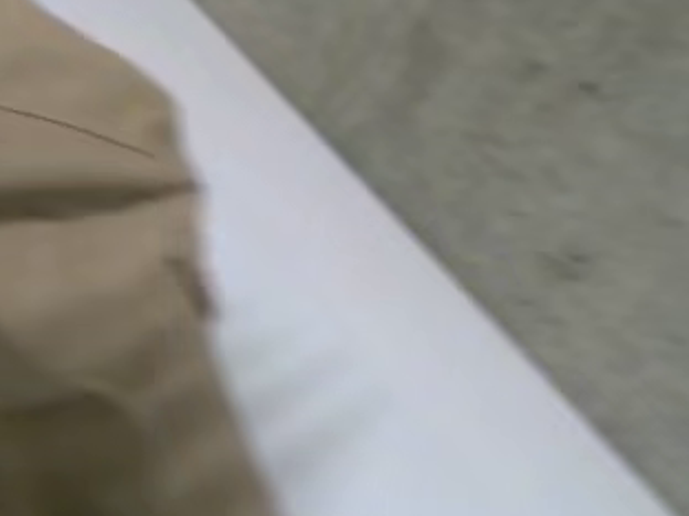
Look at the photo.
pixel [374, 248] depth (from camera): 0.616 metres
camera depth of pixel [659, 87]: 0.575 metres
pixel [584, 492] depth from viewpoint: 0.555 metres
pixel [617, 499] depth: 0.579 metres
camera proximity pixel [250, 364] vs pixel [372, 210]: pixel [250, 364]
